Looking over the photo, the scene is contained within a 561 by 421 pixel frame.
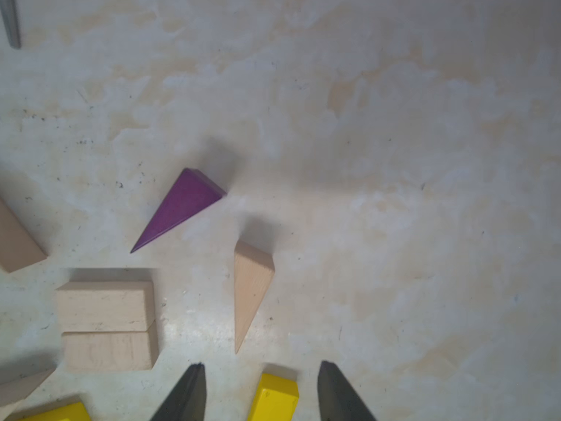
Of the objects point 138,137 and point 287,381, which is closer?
point 138,137

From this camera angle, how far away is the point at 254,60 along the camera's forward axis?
0.16 metres

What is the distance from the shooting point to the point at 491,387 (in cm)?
21.4

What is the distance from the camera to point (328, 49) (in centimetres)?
16.3

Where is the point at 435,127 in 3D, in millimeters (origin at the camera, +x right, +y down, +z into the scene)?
(104, -52, 178)

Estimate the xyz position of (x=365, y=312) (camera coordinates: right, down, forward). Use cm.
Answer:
(6.4, 7.4, 19.2)

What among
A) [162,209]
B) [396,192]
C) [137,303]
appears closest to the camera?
[162,209]

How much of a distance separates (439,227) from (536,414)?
0.624 ft

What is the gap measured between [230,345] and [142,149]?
0.15 meters

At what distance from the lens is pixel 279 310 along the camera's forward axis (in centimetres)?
18.4

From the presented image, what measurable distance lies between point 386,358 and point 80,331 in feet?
0.75

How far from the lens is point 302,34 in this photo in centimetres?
16.0

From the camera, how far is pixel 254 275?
6.18 inches

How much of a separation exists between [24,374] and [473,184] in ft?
1.18

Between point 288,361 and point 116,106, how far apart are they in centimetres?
20.9

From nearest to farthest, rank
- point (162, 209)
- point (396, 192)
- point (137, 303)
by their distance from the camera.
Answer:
point (162, 209), point (137, 303), point (396, 192)

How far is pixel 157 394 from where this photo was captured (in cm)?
18.4

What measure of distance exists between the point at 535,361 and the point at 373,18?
0.28m

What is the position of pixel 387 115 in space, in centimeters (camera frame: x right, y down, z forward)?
(7.1, -5.9, 17.3)

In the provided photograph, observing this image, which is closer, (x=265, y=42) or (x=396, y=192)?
(x=265, y=42)

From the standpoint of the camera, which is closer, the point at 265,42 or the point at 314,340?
the point at 265,42

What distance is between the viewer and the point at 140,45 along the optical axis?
0.15m

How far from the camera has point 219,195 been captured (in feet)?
0.46
